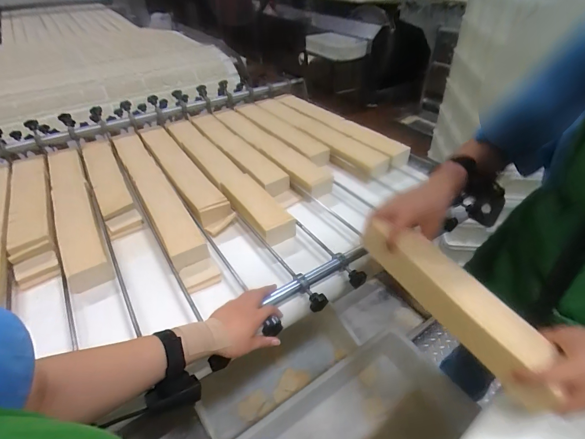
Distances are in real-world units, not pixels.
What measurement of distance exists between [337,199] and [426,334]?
3.295 ft

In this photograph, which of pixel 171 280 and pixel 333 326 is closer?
pixel 171 280

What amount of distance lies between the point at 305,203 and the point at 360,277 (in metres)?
0.292

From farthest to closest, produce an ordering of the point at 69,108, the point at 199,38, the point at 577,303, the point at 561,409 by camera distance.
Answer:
the point at 199,38 → the point at 69,108 → the point at 577,303 → the point at 561,409

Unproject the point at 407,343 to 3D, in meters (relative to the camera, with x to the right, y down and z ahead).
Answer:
(0.355, 0.384, 1.038)

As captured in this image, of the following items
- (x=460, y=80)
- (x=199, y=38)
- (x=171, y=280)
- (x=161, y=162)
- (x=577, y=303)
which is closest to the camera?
(x=577, y=303)

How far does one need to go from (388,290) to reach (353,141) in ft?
3.559

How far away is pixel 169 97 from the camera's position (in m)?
1.422

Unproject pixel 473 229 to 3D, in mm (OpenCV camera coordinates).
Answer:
(782, 45, 1452)

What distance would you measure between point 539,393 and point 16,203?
1.077m

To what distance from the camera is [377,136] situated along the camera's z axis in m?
1.032

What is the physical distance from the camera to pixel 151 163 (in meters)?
0.962

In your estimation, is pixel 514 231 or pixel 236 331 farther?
pixel 514 231

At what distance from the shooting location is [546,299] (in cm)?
56.9

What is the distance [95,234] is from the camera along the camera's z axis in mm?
742

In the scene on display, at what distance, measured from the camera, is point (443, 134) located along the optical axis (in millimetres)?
1691

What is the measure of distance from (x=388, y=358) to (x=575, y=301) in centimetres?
61.9

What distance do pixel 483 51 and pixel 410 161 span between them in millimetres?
645

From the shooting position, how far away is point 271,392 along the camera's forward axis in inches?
50.44

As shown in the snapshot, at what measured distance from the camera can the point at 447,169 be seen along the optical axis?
59.5cm

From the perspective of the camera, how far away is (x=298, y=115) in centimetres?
120.4

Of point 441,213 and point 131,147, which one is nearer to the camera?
point 441,213

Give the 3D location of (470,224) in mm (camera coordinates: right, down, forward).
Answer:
(760, 20, 1435)
